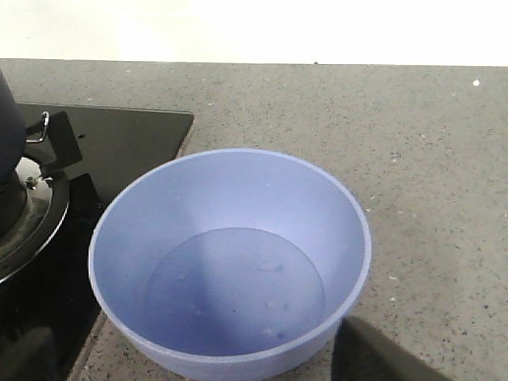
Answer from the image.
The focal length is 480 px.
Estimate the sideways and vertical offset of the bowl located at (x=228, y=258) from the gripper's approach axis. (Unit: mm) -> Right by 24 millimeters, down by 62 millimeters
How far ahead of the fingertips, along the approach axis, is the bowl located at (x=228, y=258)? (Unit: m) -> 0.195 meters
